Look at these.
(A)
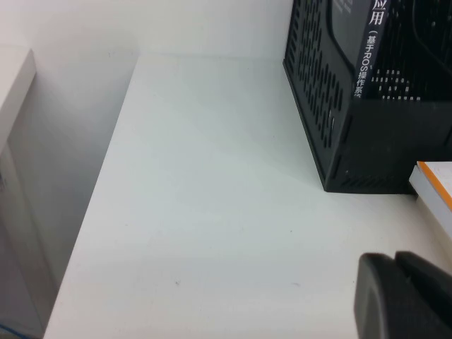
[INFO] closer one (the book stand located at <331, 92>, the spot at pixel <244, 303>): The spot at pixel <244, 303>
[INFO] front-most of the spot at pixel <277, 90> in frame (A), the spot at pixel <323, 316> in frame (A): The spot at pixel <323, 316> in frame (A)
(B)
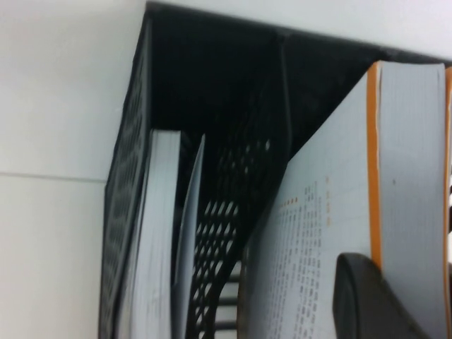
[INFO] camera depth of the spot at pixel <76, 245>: 47.3 centimeters
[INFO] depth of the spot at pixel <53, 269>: 45.4 centimeters
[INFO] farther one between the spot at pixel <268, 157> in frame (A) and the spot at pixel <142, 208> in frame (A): The spot at pixel <268, 157> in frame (A)
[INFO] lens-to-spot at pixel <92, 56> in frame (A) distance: 55.8 centimeters
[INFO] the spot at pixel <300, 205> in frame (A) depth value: 37.2 centimeters
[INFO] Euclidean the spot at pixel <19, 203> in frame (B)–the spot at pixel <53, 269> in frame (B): 8.4 centimeters
